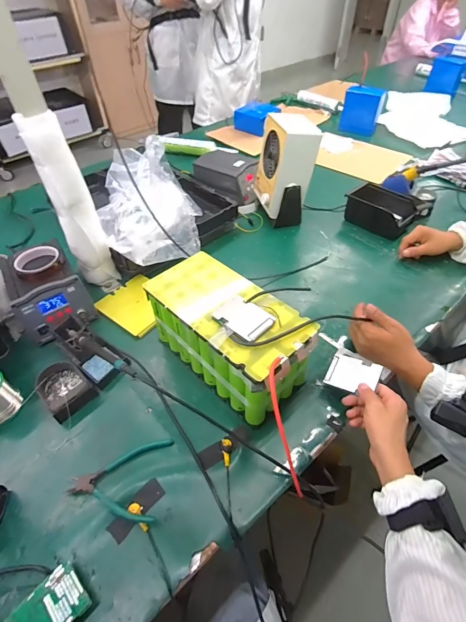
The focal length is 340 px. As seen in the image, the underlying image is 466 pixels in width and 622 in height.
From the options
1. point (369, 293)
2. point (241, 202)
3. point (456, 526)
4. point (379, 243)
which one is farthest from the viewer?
point (241, 202)

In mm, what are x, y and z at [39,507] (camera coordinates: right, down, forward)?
(-278, 282, 482)

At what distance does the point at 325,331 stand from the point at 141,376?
14.47 inches

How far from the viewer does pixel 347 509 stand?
954mm

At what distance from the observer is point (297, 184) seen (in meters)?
0.85

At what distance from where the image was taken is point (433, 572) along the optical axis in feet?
1.14

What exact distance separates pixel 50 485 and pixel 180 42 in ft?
6.67

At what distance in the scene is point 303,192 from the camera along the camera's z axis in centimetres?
87.1

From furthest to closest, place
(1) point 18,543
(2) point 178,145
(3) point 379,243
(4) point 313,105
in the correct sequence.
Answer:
1. (4) point 313,105
2. (2) point 178,145
3. (3) point 379,243
4. (1) point 18,543

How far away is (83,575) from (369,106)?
1.59 m

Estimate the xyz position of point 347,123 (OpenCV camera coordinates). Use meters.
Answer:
(0.458, -0.747, 1.337)

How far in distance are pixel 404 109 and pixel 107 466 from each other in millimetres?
1709

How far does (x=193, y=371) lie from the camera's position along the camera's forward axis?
2.013ft

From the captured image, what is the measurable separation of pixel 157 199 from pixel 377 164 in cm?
83.2

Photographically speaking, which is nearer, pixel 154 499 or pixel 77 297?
pixel 154 499

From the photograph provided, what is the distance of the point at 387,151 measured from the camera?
1.22 metres

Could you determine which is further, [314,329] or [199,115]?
[199,115]

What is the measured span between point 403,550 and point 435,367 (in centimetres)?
29.8

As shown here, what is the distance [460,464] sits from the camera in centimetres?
80.0

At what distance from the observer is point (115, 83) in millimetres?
2182

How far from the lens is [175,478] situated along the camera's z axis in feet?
1.63

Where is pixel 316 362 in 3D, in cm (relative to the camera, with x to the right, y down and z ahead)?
(15.3, 9.4, 61.2)
